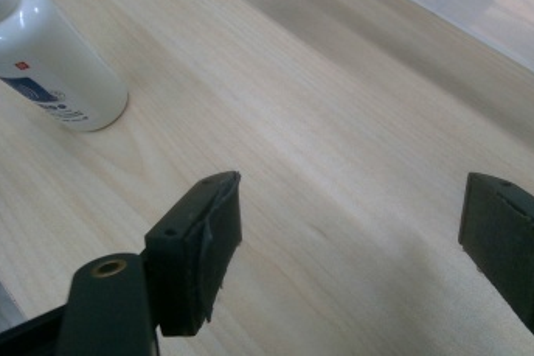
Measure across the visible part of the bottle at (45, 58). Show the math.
Physical span ≈ 2.8 cm
Opposite edges: (13, 87), (76, 32)
Apparent span = √((76 − 13)² + (87 − 32)²) = 84 px
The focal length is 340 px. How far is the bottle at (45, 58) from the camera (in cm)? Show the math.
Depth = focal length × physical span ÷ apparent span = 340 × 2.8 ÷ 84 = 11.3 cm
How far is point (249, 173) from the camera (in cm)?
14.0
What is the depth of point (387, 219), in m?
0.131
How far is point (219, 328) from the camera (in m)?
0.118
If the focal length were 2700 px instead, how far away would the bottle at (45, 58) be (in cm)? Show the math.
Depth = focal length × physical span ÷ apparent span = 2700 × 2.8 ÷ 84 = 90.0 cm
